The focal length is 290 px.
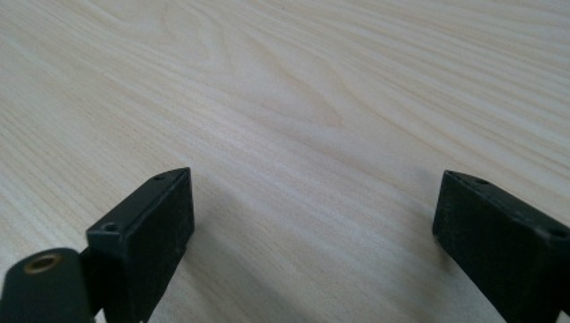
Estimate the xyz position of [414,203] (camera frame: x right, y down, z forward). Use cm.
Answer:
(4.8, 1.6, 10.7)

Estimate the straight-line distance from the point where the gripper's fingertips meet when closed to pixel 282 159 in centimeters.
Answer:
1.2

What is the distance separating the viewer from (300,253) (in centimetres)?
9.8

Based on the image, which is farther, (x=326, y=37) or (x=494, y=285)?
(x=326, y=37)

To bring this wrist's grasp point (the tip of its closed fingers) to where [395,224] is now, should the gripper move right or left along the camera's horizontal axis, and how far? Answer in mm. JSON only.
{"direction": "right", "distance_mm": 31}

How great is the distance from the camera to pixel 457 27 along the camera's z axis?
152 millimetres

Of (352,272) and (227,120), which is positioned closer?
(352,272)

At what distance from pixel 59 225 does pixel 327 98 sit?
11.4cm

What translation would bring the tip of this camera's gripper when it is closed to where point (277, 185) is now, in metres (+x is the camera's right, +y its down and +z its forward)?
(-0.011, 0.002, -0.002)

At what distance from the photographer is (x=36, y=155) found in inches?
4.56

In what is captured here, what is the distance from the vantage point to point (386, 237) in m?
0.101

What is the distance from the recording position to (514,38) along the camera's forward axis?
0.148 m

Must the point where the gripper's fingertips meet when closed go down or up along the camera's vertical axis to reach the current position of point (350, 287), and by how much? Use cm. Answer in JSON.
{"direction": "down", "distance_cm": 3.4}

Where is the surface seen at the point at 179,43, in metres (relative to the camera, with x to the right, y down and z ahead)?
(-0.053, -0.059, 0.146)

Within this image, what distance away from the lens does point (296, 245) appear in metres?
0.100

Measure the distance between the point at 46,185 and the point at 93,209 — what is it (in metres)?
0.023

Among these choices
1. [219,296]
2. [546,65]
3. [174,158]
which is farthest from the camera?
[546,65]

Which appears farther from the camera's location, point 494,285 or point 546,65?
point 546,65

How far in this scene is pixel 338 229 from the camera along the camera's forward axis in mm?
102

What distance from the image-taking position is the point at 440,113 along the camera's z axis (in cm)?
12.6

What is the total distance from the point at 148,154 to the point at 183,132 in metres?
0.016

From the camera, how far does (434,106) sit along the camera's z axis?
5.03 inches

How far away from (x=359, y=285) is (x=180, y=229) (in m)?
0.058

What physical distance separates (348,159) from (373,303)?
51 mm

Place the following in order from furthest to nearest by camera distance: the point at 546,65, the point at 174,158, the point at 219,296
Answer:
the point at 546,65
the point at 174,158
the point at 219,296

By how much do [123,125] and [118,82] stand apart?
2.6 cm

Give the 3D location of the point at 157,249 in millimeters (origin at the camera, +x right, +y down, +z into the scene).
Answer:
(-28, 20, 65)
